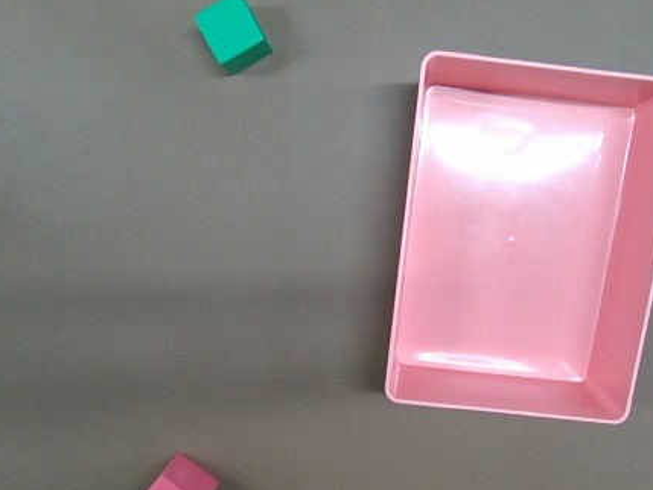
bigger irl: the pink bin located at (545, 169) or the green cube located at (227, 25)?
pink bin

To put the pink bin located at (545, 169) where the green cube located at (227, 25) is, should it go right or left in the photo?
left

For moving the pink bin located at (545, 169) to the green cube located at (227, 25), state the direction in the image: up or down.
up

